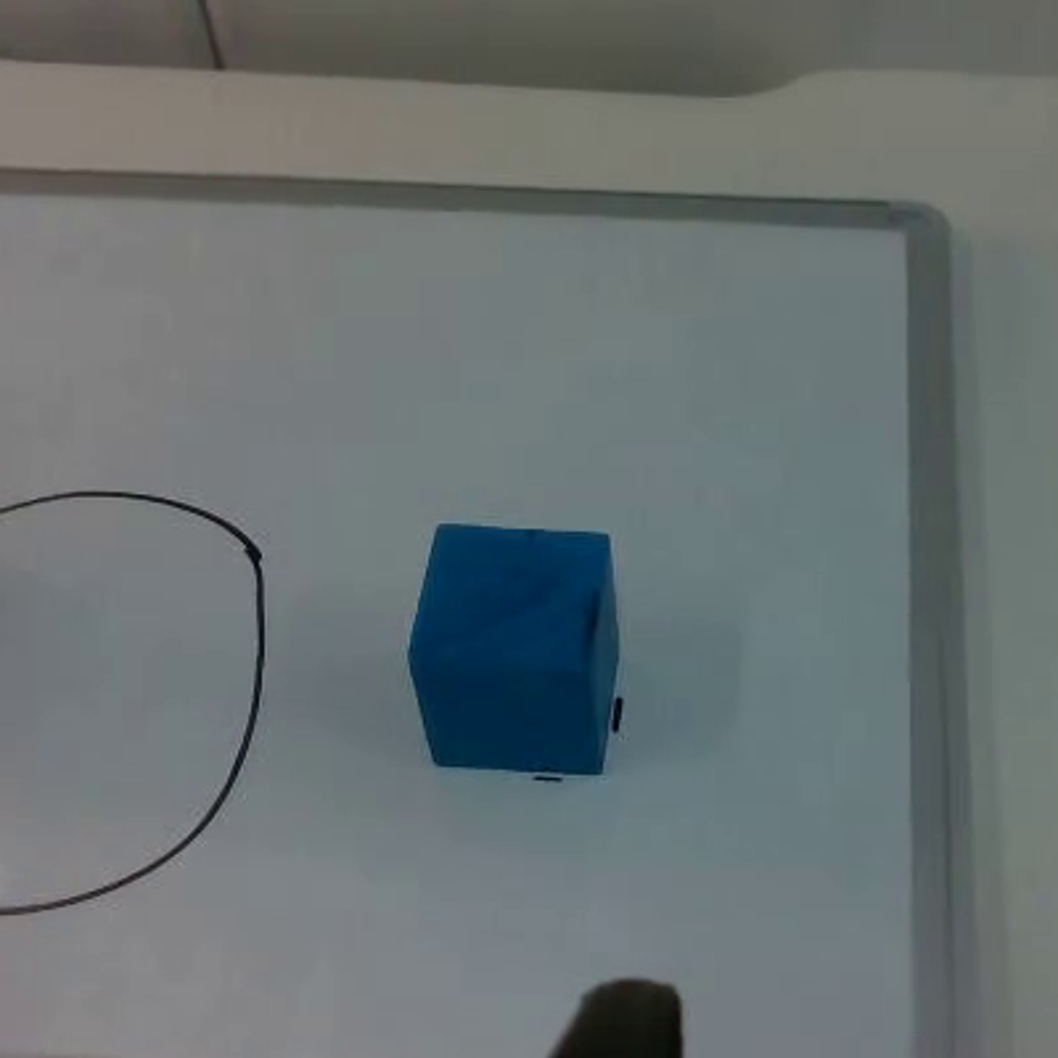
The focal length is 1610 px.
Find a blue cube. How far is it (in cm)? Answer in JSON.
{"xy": [519, 646], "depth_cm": 42.7}
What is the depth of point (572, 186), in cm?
65.2
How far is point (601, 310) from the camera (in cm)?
59.8
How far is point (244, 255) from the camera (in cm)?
61.8
